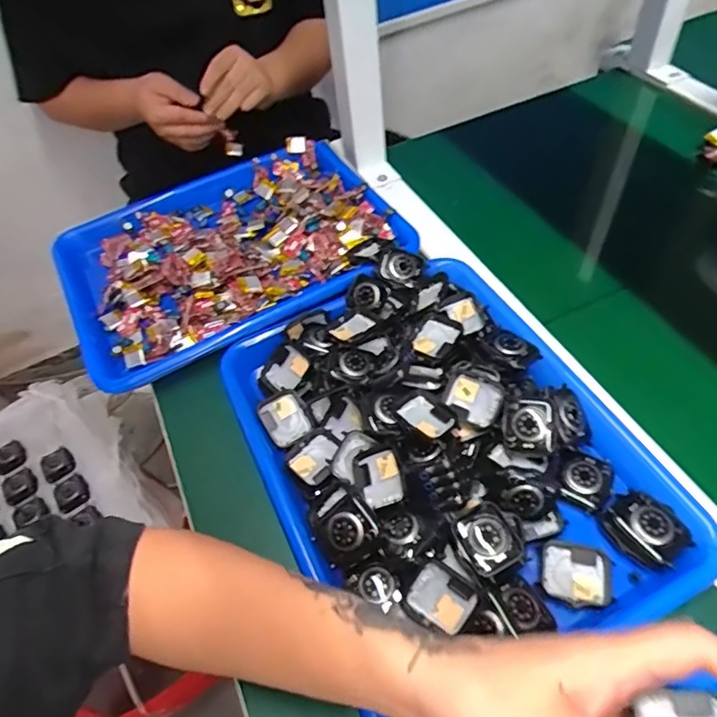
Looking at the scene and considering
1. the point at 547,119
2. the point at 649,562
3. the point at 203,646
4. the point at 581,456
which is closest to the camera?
the point at 203,646

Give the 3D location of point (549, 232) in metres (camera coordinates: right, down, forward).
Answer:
(0.331, -0.217, 0.931)

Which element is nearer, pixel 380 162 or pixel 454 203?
pixel 380 162

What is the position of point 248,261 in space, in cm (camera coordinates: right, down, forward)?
(-11.1, -9.8, 54.1)

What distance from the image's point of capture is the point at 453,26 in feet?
3.746

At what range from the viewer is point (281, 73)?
80.6 centimetres

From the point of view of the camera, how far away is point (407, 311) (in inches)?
18.69

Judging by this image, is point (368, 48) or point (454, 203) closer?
point (368, 48)

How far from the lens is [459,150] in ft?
2.441

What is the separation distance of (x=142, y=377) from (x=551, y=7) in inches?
51.74

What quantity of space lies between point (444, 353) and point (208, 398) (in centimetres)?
21.0

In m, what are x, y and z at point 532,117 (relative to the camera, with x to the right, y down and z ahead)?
(0.241, -0.334, 0.746)

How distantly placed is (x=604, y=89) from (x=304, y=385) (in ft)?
2.085

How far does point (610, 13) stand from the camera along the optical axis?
1352 mm

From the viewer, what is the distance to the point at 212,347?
47.2 centimetres

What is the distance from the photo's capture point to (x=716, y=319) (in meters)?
1.103

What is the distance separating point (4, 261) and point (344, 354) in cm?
91.2

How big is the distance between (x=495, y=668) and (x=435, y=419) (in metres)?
0.187

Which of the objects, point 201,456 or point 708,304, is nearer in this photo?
point 201,456

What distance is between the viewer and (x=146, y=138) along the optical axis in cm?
82.1

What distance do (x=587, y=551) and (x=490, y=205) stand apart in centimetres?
62.6

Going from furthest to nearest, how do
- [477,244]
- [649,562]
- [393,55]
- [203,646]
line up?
[393,55]
[477,244]
[649,562]
[203,646]

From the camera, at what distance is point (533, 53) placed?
53.39 inches
